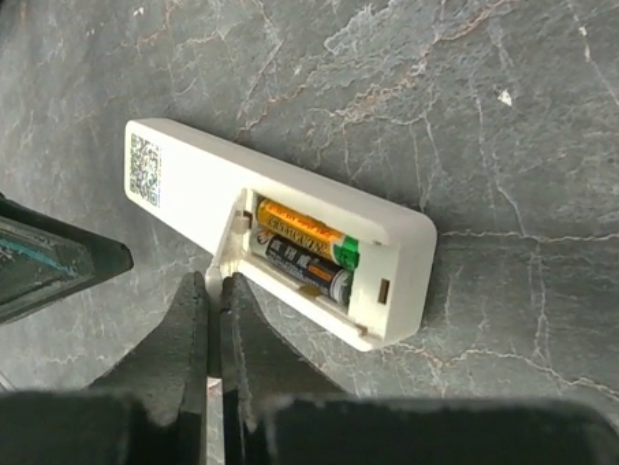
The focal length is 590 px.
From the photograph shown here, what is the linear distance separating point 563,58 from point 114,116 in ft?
0.761

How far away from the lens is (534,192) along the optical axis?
13.9cm

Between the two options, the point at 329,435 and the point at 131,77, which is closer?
the point at 329,435

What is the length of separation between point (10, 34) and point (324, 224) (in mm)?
386

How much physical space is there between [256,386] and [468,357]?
0.092 m

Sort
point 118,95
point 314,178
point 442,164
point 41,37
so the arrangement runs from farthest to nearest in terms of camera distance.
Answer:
point 41,37 > point 118,95 > point 314,178 > point 442,164

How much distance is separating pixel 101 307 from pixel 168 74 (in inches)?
6.47

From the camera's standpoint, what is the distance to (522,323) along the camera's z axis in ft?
0.477

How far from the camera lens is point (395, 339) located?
0.520ft

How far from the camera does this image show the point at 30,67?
0.397 metres

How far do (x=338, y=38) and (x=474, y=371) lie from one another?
0.326 feet

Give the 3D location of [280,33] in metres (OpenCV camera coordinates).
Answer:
(-0.010, -0.065, 0.194)

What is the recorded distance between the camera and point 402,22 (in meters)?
0.158

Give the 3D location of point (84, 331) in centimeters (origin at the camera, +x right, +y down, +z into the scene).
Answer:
(-15.0, 6.6, 37.8)

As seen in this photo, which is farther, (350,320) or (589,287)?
(350,320)

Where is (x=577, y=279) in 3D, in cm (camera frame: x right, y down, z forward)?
(5.6, 1.0, 13.5)

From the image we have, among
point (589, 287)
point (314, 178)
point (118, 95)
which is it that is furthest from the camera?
point (118, 95)

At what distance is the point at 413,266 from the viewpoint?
15.2cm

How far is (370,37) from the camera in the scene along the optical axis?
16.6 centimetres

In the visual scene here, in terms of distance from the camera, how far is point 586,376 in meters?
0.136

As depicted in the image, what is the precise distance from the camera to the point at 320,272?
165mm

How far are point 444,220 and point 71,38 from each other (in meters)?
0.270

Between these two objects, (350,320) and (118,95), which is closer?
(350,320)
